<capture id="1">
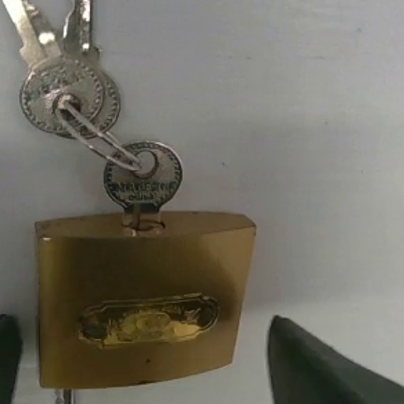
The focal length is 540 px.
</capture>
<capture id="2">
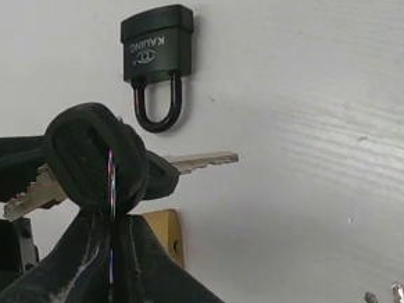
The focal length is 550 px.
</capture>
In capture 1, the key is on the left.
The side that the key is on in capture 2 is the left.
